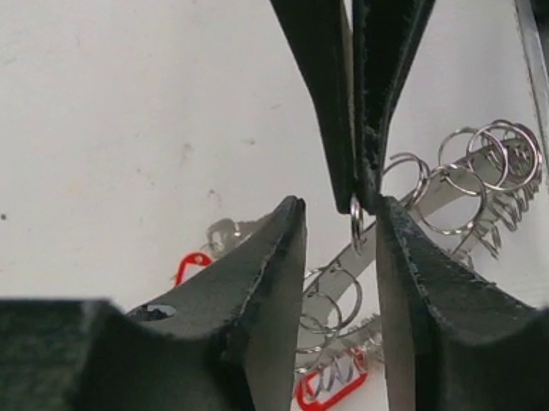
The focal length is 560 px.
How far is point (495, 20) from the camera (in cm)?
37.3
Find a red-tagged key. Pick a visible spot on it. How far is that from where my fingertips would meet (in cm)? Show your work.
Where the fingertips would meet: at (342, 207), depth ≈ 14.9 cm
Red-tagged key: at (343, 377), depth ≈ 31.1 cm
Ahead = object depth - fingertip depth = 31.1 - 14.9 = 16.2 cm
Right of the fingertips ≈ 0.1 cm
Down from the fingertips ≈ 11.5 cm
Total distance = √(ahead² + right² + down²) = √(16.2² + 0.1² + 11.5²) = 19.9 cm
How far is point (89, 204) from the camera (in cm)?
39.9
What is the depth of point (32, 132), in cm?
43.9
